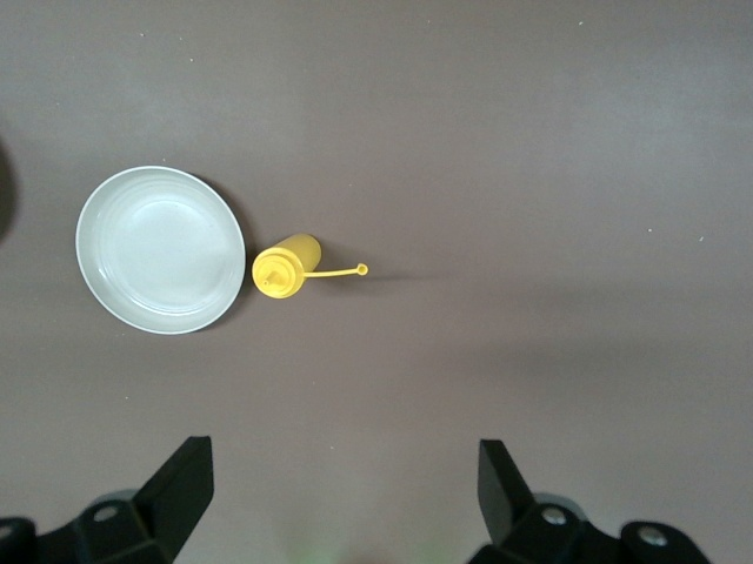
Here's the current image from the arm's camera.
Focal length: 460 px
* **distance the off-white plate near (160,252) to the yellow squeeze bottle near (284,267):** 0.230m
* **the off-white plate real width:** 0.197m
* **depth of the yellow squeeze bottle:** 0.403m
